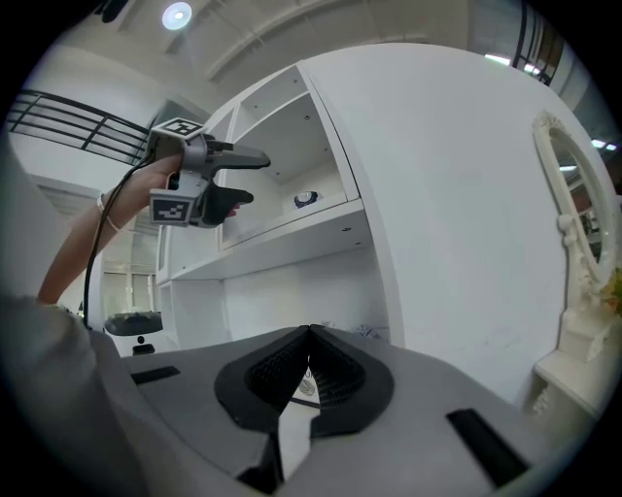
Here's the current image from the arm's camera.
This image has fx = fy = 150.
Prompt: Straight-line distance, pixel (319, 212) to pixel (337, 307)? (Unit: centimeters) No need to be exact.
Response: Roughly 31 cm.

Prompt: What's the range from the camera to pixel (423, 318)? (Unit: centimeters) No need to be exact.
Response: Roughly 29 cm.

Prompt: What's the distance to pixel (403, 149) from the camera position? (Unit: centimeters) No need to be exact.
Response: Roughly 36 cm.

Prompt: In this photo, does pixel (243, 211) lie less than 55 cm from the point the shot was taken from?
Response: Yes.

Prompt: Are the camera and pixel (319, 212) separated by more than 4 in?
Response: Yes.

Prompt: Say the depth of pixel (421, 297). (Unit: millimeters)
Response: Roughly 302 mm.

